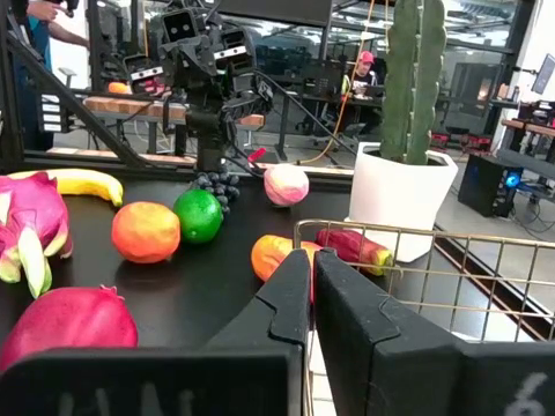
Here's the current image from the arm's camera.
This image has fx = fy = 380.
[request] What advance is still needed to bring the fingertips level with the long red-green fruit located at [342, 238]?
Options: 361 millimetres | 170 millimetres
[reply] 361 millimetres
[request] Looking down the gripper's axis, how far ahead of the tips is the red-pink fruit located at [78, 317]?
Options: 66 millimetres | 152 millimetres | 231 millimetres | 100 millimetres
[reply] 100 millimetres
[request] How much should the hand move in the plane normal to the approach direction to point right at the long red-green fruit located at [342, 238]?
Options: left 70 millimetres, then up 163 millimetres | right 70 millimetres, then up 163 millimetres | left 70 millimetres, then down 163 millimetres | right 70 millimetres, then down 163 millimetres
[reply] right 70 millimetres, then down 163 millimetres
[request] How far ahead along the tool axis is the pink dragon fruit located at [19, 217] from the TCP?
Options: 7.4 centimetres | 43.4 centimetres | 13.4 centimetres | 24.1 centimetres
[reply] 24.1 centimetres
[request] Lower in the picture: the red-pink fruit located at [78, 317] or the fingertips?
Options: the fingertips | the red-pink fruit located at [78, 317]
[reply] the red-pink fruit located at [78, 317]
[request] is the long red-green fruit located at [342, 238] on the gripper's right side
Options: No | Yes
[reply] Yes
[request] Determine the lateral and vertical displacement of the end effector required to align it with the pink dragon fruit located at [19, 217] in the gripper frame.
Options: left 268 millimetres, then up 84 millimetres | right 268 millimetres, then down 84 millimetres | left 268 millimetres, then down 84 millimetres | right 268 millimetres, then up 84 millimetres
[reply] left 268 millimetres, then down 84 millimetres
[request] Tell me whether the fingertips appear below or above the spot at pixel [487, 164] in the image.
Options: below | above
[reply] below
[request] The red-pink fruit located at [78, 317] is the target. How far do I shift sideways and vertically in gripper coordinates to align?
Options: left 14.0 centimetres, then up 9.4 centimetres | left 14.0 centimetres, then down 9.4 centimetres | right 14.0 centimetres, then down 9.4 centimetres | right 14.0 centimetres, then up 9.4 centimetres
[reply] left 14.0 centimetres, then down 9.4 centimetres
